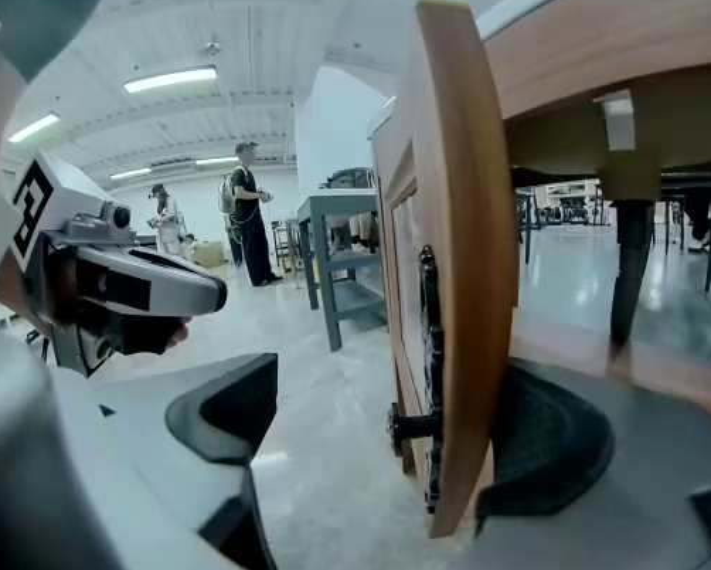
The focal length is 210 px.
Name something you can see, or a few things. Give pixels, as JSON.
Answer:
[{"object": "knob", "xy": [407, 427]}]

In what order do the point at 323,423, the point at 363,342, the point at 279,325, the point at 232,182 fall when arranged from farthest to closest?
the point at 232,182 → the point at 279,325 → the point at 363,342 → the point at 323,423

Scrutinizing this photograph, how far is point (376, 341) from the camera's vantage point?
1.051 m

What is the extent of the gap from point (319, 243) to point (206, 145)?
4.646m

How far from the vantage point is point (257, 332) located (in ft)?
4.401

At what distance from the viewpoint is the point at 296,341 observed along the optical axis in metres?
1.178

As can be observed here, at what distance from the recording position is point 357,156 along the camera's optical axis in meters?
3.235

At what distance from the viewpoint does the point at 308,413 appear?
2.265ft

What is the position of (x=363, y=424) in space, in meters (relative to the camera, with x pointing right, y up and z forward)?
(0.017, -0.431, 0.613)

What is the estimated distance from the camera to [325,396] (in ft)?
2.487

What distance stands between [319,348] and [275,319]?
574 millimetres

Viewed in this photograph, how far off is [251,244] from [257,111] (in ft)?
8.054

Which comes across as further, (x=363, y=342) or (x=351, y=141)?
(x=351, y=141)

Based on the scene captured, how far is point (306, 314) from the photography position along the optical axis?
1.517 meters

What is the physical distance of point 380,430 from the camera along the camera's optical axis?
58.1 centimetres

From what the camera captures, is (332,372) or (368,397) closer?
(368,397)

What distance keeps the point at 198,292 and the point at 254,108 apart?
4.103 metres

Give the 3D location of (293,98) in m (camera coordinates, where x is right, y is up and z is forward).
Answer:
(-0.989, 2.685, 2.369)
